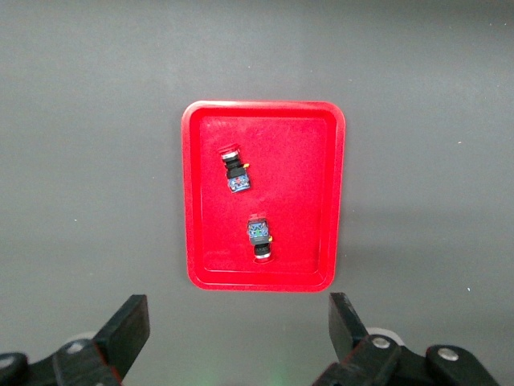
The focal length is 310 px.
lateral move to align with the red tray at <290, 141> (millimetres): 62 to the right
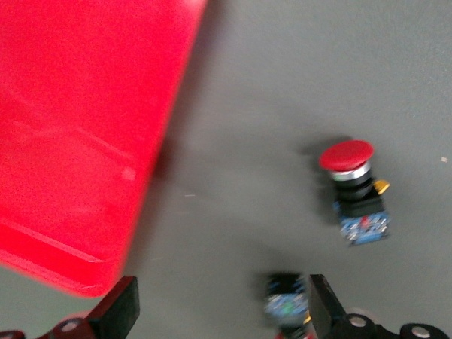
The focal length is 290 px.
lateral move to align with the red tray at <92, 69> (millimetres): 112 to the left
